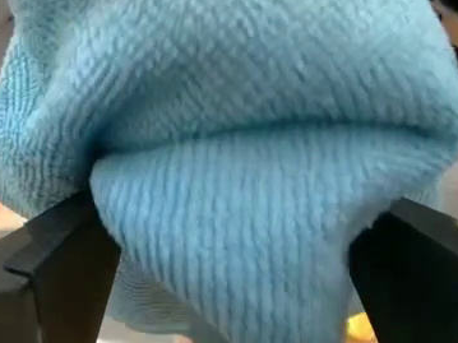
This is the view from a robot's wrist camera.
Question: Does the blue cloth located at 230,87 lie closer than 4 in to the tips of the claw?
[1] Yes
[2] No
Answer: 1

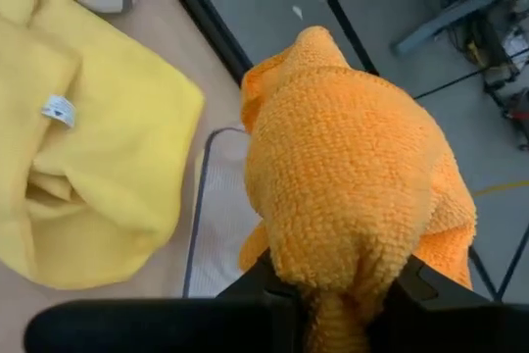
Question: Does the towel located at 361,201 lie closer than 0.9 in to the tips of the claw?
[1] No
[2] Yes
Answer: 1

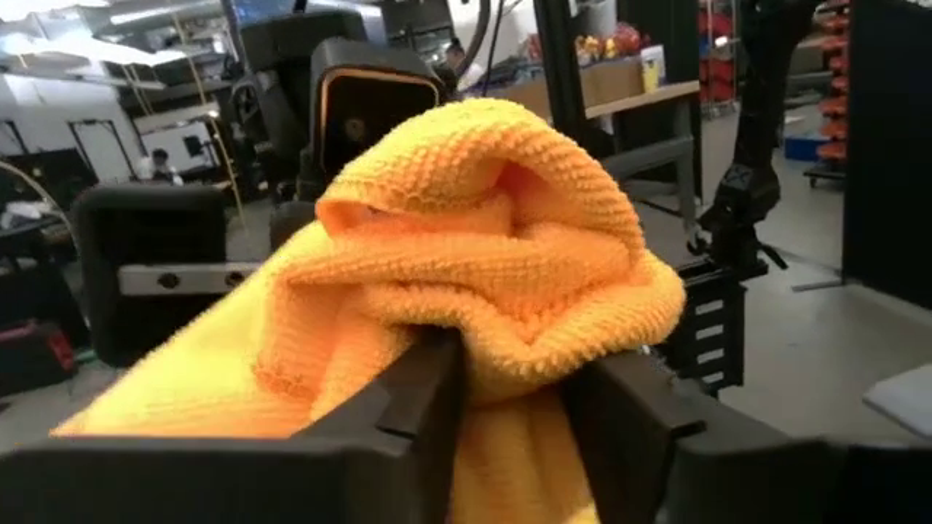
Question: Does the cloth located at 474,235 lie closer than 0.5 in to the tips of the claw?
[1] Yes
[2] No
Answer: 2

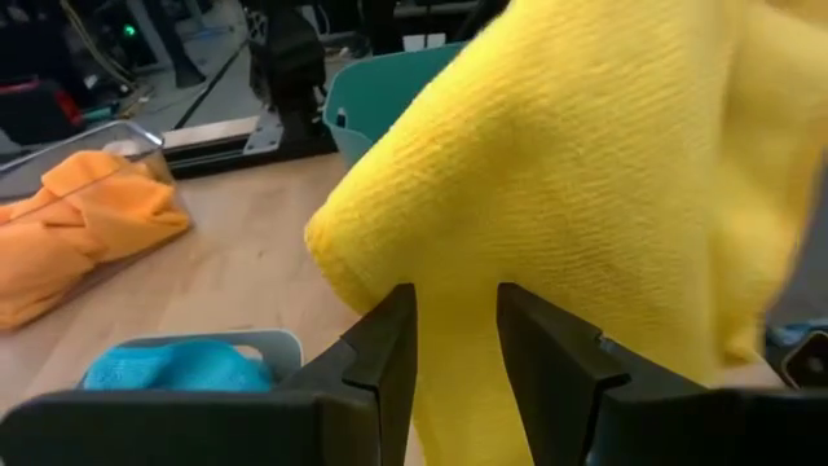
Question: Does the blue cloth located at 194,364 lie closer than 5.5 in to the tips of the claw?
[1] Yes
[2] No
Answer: 2

